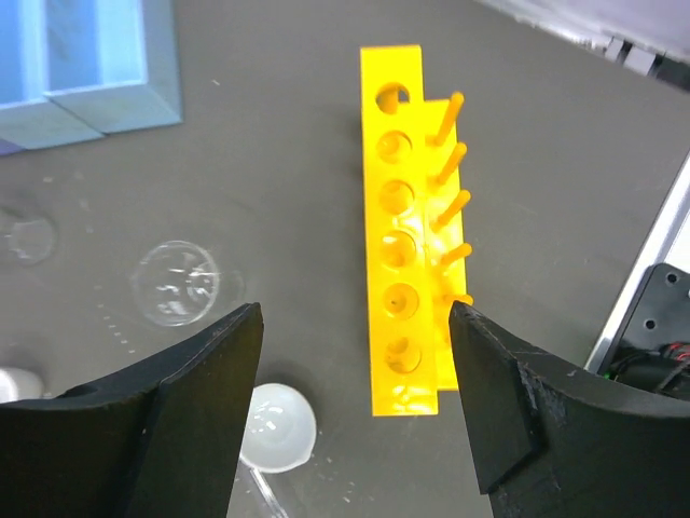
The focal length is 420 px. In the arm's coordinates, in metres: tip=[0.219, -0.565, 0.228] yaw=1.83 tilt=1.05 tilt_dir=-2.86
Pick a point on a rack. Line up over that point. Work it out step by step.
Rack: pixel (404, 226)
Spot straight below the gripper: (364, 322)
Offset right in the image: about 0.026 m
Offset up in the image: about 0.057 m
Image right, in the arm's axes = (cos(yaw), sin(yaw)) = (cos(1.83), sin(1.83)) = (-0.256, 0.967)
Image up, in the arm's axes = (-sin(yaw), cos(yaw)) = (-0.967, -0.256)
Move = offset right * image right + offset up * image up = 0.026 * (-0.256, 0.967) + 0.057 * (-0.967, -0.256) = (-0.062, 0.011) m
Target = tip + move = (0.219, -0.565) + (-0.062, 0.011) = (0.157, -0.554) m
Distance to move = sqrt((-0.062)^2 + 0.011^2) = 0.063 m
Lined up already (within 0.02 m)? 0.063 >= 0.02, so no
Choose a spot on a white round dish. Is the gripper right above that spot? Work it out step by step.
White round dish: pixel (274, 426)
Spot straight below the gripper: (364, 322)
Offset right in the image: about -0.073 m
Offset up in the image: about -0.077 m
Image right, in the arm's axes = (cos(yaw), sin(yaw)) = (cos(1.83), sin(1.83)) = (-0.256, 0.967)
Image up, in the arm's axes = (-sin(yaw), cos(yaw)) = (-0.967, -0.256)
Move = offset right * image right + offset up * image up = -0.073 * (-0.256, 0.967) + (-0.077) * (-0.967, -0.256) = (0.093, -0.051) m
Target = tip + move = (0.219, -0.565) + (0.093, -0.051) = (0.312, -0.616) m
Distance to move = sqrt(0.093^2 + (-0.051)^2) = 0.106 m
Lined up (within 0.02 m)? 0.106 >= 0.02, so no
